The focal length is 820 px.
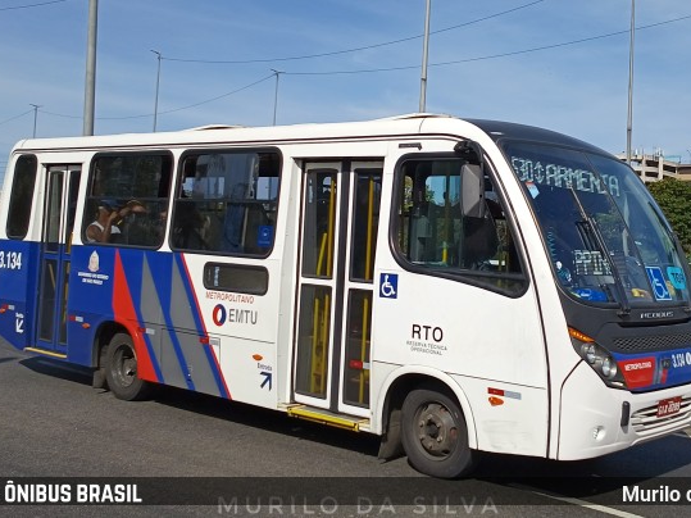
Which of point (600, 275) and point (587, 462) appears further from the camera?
point (587, 462)

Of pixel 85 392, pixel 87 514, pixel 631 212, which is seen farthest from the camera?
pixel 85 392

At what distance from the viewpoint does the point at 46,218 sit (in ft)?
35.5

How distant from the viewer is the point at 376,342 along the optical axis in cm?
703

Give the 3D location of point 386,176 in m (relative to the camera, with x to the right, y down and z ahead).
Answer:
(0.36, -0.72, 7.16)

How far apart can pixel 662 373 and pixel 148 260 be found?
5540 mm

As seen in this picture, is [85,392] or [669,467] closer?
[669,467]

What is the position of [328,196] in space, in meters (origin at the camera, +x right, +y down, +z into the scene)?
(-0.16, -0.58, 7.69)

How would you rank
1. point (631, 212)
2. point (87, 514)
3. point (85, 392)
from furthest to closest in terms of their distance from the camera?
point (85, 392)
point (631, 212)
point (87, 514)

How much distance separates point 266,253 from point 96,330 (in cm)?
305

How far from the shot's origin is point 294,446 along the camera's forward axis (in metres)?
7.78

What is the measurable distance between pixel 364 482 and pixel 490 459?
146 centimetres

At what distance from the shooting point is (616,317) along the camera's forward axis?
19.8 feet

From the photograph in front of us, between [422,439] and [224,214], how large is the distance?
3.17 meters

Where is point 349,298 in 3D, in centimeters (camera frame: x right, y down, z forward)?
(3, 35, 737)

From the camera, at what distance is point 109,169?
10012mm

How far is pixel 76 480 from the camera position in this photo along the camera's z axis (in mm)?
6509

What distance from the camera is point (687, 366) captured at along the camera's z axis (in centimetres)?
655

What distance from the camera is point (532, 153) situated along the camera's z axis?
661 cm

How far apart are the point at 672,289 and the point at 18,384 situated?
8010 mm

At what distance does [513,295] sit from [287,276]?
245 centimetres

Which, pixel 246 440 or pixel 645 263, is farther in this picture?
pixel 246 440

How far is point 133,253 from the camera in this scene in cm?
939
